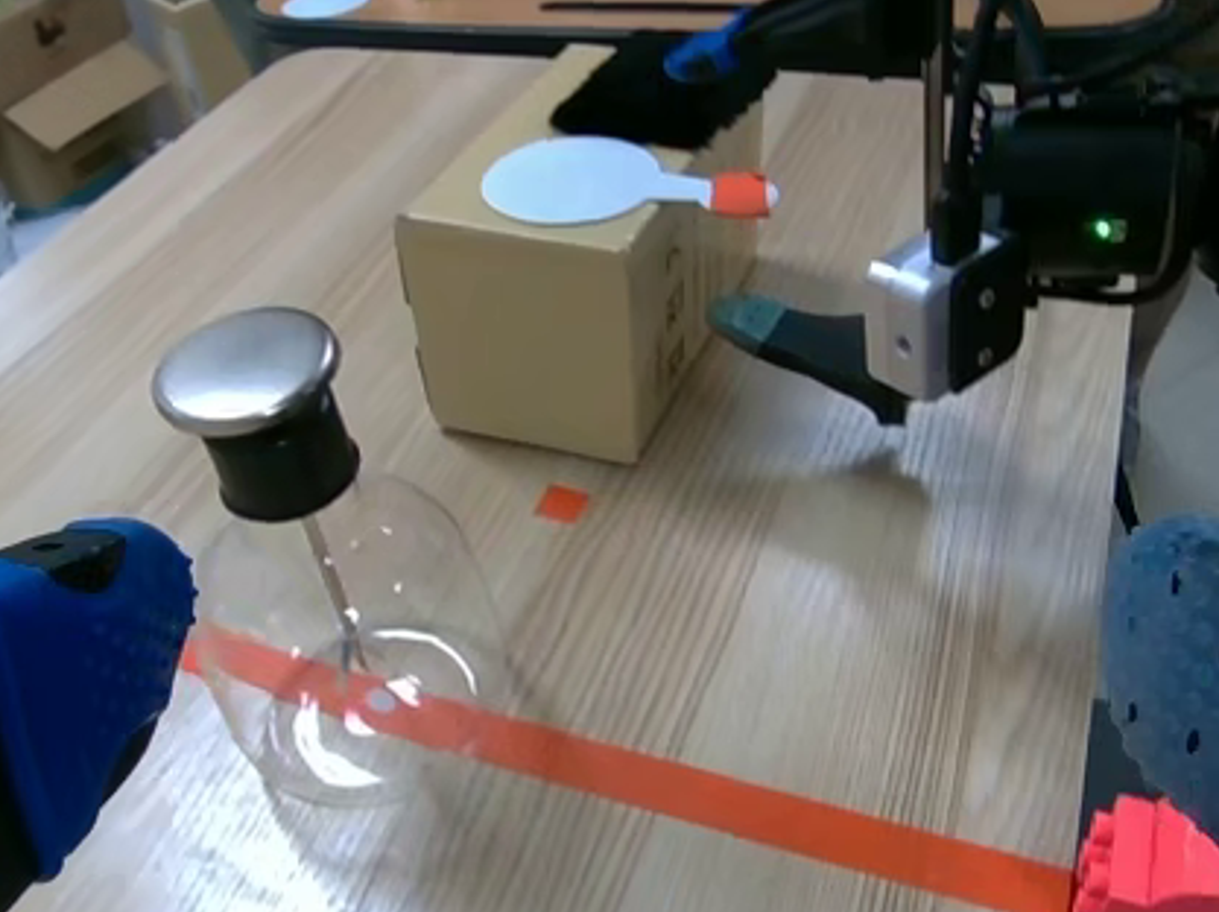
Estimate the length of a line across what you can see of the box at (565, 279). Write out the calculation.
Real size ≈ 13.2 cm
Edges: (451, 165), (674, 388)
Apparent size = sqrt((674 - 451)^2 + (388 - 165)^2) = 315 px
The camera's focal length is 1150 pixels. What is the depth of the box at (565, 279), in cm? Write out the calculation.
Depth = focal length * real size / apparent size = 1150 * 13.2 / 315 = 48.2 cm
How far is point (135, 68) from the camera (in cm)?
226.6
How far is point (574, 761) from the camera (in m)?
0.385
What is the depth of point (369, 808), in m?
0.371
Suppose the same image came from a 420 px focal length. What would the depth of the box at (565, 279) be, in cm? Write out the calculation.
Depth = focal length * real size / apparent size = 420 * 13.2 / 315 = 17.6 cm
